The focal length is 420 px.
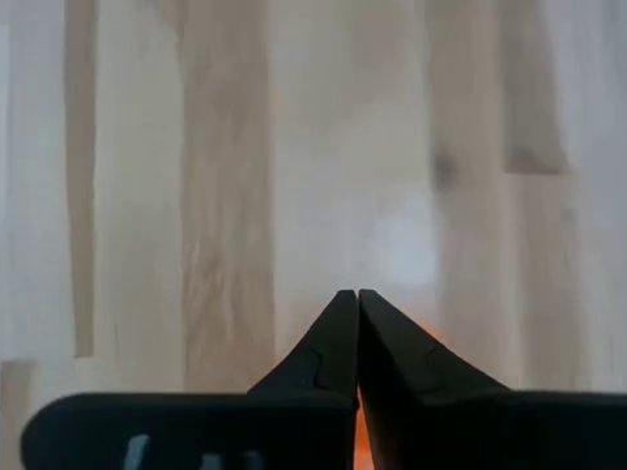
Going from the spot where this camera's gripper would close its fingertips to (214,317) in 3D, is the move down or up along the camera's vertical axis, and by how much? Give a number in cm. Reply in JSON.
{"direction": "down", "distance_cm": 2.1}

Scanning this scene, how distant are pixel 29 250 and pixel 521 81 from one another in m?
0.27

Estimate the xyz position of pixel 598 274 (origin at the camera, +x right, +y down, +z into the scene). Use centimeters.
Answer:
(15.6, 2.2, 22.9)

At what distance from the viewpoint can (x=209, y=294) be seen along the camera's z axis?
0.687 feet

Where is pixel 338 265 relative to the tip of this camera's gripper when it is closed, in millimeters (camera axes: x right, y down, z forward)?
(2, -4, 108)

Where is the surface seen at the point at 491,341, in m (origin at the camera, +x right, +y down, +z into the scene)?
(0.093, 0.056, 0.220)

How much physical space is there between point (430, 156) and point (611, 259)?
11.6 centimetres

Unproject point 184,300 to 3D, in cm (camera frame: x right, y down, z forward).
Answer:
(-6.3, 3.3, 20.8)

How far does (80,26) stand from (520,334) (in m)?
0.28

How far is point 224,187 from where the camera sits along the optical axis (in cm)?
21.5

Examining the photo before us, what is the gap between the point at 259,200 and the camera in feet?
0.71

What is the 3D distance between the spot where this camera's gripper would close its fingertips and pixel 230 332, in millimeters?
116

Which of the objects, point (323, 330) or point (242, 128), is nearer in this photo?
point (323, 330)

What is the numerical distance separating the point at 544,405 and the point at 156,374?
202 millimetres

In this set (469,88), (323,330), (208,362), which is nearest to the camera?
(323,330)

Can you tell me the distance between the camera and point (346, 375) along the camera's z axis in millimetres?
65

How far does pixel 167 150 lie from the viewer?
0.701ft

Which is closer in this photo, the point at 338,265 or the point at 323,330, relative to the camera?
the point at 323,330

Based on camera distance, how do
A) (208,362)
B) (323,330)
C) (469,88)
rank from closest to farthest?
1. (323,330)
2. (208,362)
3. (469,88)

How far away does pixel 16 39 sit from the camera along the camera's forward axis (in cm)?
21.1

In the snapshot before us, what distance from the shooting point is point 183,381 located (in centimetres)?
20.5

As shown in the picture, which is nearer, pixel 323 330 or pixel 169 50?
pixel 323 330

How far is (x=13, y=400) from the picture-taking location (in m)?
0.20

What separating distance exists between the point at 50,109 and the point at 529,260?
260 millimetres

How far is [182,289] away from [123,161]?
0.231ft

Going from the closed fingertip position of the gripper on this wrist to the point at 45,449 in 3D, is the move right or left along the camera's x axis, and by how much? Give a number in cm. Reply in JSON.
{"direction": "left", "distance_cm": 3.3}

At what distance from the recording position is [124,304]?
0.20m
